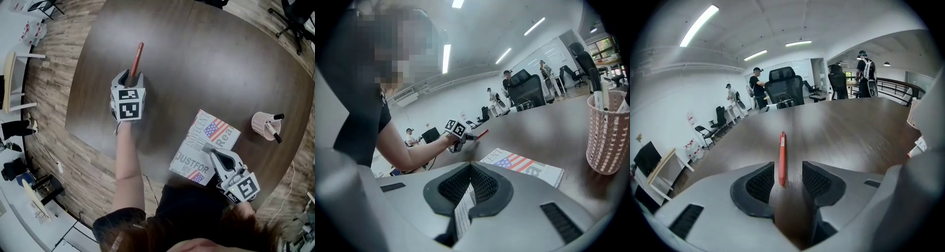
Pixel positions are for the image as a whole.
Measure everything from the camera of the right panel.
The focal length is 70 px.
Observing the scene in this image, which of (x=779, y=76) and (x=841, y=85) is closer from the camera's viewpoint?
(x=779, y=76)

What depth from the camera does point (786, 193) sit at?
0.284ft

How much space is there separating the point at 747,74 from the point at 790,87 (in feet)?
16.483

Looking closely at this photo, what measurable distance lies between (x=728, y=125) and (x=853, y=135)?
3.917 metres

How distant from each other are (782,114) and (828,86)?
5.221 metres

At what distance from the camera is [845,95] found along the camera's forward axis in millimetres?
1150

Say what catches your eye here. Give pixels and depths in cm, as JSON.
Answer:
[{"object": "marker", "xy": [783, 158], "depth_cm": 13.3}]

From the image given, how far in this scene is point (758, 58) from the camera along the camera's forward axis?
353.1 cm

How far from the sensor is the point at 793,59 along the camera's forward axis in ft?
11.552

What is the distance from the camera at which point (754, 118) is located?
1.389 ft

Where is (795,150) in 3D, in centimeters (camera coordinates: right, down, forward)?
(1.6, 5.4, 15.7)

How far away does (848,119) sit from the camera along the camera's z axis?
0.686 ft

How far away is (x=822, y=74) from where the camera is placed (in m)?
4.005

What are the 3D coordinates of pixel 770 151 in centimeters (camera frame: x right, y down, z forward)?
(-4.2, 6.1, 17.0)

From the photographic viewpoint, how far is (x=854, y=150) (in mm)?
115

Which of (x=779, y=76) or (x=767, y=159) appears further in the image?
(x=779, y=76)

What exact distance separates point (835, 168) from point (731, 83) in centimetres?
507.2

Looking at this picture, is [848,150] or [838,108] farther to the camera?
[838,108]
